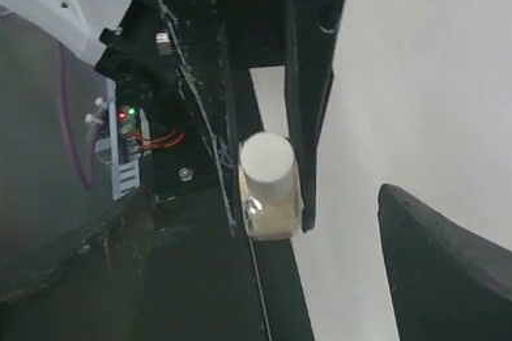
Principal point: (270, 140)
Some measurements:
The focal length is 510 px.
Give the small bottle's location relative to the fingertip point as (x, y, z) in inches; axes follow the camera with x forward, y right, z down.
0.3, 0.1, 0.0
